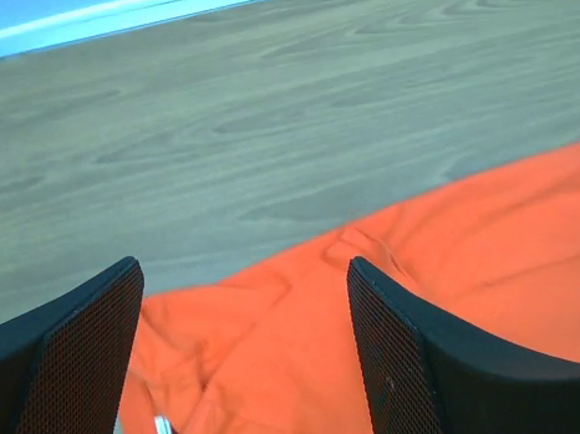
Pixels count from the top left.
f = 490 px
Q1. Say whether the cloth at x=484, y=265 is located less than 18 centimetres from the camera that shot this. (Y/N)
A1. N.

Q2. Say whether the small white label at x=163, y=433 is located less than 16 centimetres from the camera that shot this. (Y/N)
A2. N.

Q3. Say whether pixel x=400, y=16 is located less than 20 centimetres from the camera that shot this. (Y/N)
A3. N.

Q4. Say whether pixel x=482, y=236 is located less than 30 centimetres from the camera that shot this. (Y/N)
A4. N.

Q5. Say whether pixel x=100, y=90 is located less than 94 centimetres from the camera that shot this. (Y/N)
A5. Y.

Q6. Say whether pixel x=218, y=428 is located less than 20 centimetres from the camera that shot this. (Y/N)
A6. N.

